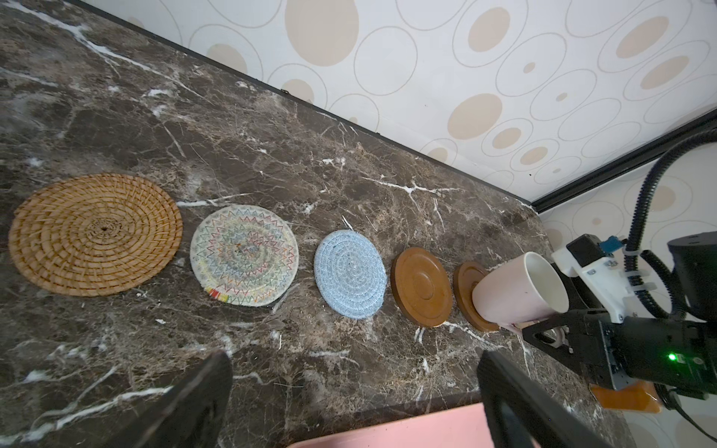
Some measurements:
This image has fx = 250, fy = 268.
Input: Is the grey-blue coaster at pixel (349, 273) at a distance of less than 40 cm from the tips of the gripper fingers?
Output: Yes
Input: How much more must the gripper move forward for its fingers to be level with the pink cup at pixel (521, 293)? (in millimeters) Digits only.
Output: 194
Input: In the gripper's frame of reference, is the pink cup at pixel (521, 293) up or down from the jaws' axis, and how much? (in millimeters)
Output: down by 136
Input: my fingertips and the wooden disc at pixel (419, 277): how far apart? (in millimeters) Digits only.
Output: 296
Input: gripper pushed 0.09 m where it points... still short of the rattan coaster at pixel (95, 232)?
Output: Yes
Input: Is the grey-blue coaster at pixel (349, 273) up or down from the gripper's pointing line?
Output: down
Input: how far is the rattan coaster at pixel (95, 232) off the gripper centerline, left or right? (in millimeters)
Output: left by 217
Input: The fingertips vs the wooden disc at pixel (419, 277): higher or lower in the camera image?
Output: Lower
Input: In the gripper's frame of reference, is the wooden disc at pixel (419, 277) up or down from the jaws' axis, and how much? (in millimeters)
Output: down by 145
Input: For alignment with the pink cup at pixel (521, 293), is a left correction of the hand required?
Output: No
